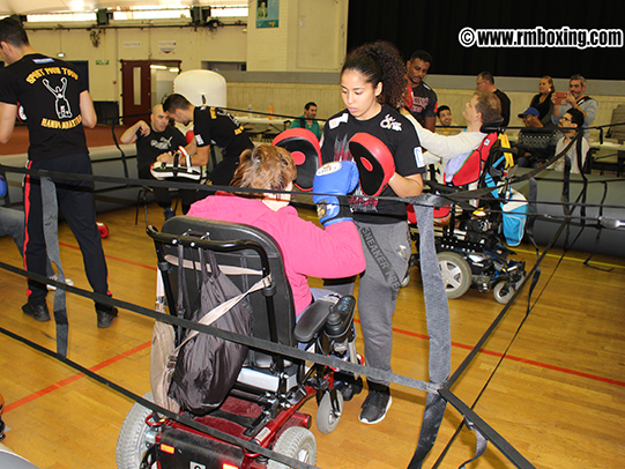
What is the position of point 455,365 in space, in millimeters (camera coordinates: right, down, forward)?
(697, 639, 2398)

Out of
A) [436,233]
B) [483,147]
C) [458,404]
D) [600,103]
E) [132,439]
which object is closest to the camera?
[458,404]

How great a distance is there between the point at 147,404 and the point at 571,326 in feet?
8.67

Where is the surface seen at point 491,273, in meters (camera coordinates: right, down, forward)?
(1.22, 0.26, 3.37)

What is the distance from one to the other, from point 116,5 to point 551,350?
563 inches

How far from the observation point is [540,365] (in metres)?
2.51

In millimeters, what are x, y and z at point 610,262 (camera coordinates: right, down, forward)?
(2571, 245, 4302)

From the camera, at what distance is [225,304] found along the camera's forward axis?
46.9 inches

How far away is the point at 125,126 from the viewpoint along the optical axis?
14196 millimetres

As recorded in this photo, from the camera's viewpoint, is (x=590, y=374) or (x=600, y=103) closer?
(x=590, y=374)

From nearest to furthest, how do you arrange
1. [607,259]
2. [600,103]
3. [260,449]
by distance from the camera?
[260,449] < [607,259] < [600,103]

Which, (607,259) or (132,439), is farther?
(607,259)

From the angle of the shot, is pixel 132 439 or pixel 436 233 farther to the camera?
pixel 436 233

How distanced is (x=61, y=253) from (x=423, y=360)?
296cm

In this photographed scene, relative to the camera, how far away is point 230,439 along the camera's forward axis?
120 centimetres

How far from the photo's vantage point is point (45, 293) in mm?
2733

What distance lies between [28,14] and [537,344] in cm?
1731

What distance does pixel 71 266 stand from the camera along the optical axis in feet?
11.8

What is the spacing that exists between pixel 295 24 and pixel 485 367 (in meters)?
9.97

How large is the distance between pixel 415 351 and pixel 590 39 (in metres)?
9.46

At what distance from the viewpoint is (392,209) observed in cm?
175

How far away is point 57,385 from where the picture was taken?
6.98ft

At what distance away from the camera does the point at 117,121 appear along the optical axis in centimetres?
1475
